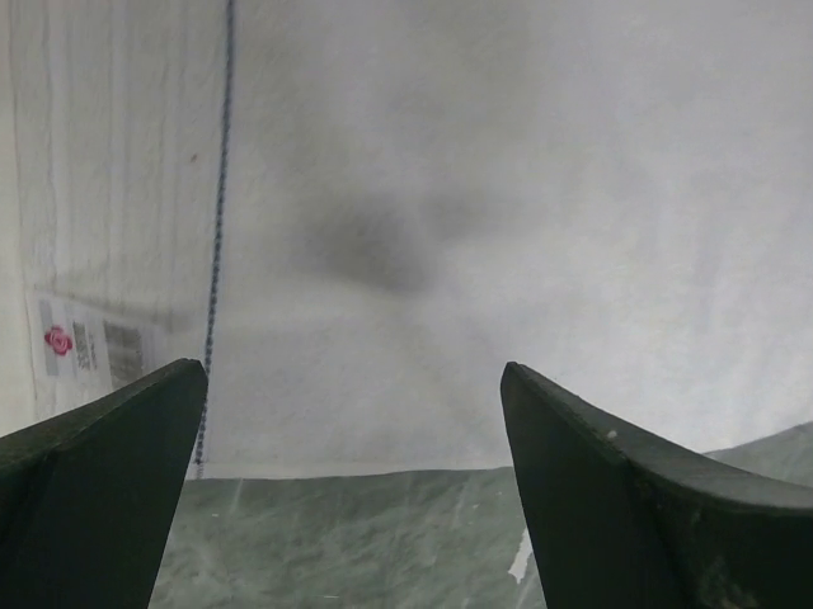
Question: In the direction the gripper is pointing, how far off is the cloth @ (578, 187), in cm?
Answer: That'd be 9.4 cm.

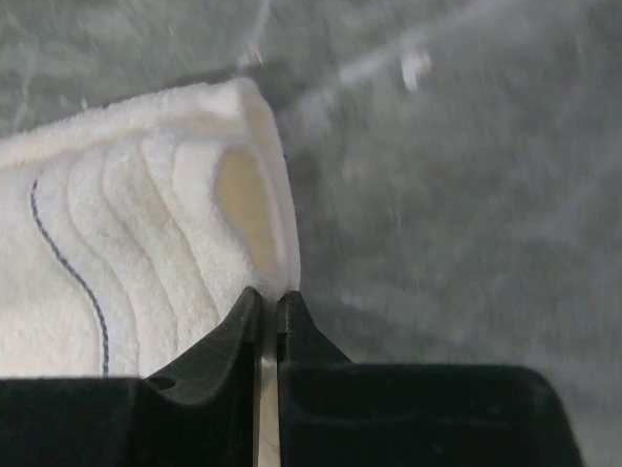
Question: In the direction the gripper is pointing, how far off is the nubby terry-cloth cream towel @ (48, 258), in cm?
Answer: That'd be 2.5 cm.

